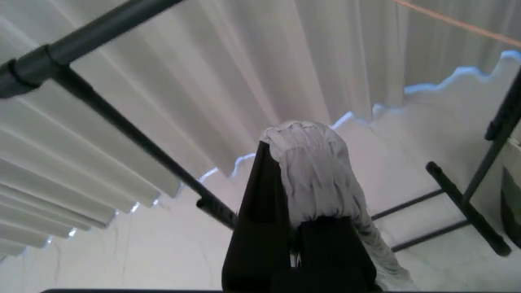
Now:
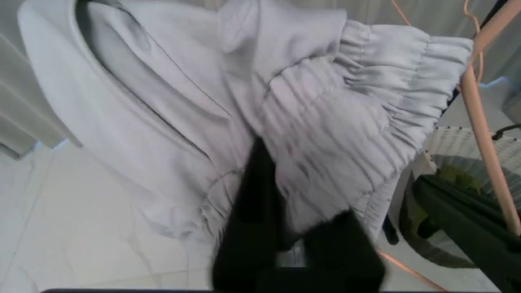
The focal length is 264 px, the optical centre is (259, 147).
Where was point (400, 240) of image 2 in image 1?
[513, 250]
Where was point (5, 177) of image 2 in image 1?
[97, 247]
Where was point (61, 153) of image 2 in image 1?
[135, 216]
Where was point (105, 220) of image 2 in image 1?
[184, 274]
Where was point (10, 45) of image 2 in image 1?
[79, 138]
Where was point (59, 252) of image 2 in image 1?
out of view
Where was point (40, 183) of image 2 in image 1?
[124, 248]
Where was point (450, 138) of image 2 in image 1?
out of view
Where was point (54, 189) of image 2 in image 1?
[136, 251]
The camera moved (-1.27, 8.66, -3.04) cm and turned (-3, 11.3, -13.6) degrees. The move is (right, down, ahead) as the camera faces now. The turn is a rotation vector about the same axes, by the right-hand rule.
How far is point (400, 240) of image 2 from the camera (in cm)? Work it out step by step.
Same point in image 1: (513, 250)
Lens distortion: small
Without the rotation = (513, 250) rotated by (3, -11.3, 13.6) degrees = (401, 264)
Disparity in y = 264 − 240 = 24 px
Pixels from centre = 264 − 147 = 117 px
Depth = (focal length × move down − pixels from centre × move ahead) ÷ disparity = (264 × 8.66 − 117 × (-3.04)) ÷ 24 = (2286.24 − (-355.68)) ÷ 24 = 2641.92 ÷ 24 = 110.1 cm
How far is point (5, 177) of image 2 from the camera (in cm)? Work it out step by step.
Same point in image 1: (97, 247)
Lens distortion: small
Without the rotation = (97, 247) rotated by (3, -11.3, 13.6) degrees = (-4, 194)
Disparity in y = 194 − 177 = 17 px
Pixels from centre = 194 − 147 = 47 px
Depth = (focal length × move down − pixels from centre × move ahead) ÷ disparity = (264 × 8.66 − 47 × (-3.04)) ÷ 17 = (2286.24 − (-142.88)) ÷ 17 = 2429.12 ÷ 17 = 142.9 cm
